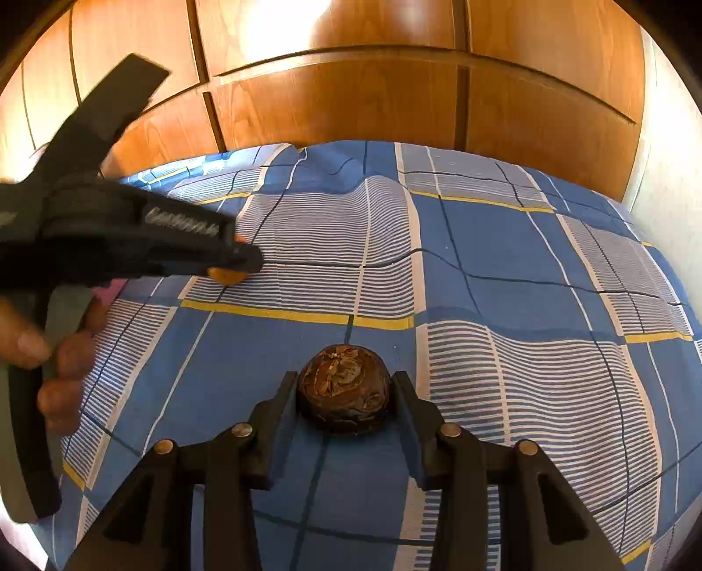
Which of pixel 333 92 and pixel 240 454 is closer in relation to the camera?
pixel 240 454

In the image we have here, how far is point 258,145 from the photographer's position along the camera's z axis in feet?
1.195

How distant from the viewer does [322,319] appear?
0.154 metres

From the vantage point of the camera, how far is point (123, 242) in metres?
0.057

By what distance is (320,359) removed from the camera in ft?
0.373

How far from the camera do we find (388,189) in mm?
217

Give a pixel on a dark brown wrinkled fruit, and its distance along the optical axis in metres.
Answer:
(343, 388), 0.103 metres

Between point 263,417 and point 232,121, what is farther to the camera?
point 232,121

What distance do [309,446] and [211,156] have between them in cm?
47.0

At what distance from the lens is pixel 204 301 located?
6.77 inches

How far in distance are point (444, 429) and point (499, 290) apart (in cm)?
11.6

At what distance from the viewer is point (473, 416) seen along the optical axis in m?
0.100

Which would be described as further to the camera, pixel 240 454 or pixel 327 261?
pixel 327 261

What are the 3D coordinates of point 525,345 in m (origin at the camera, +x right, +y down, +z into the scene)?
(0.101, 0.022, 0.126)

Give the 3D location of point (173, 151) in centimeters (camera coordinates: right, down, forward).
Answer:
(-32.1, -28.8, 36.6)

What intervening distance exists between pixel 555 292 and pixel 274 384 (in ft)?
0.630

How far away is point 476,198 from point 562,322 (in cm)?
15.0

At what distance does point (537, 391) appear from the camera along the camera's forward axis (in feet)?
0.342
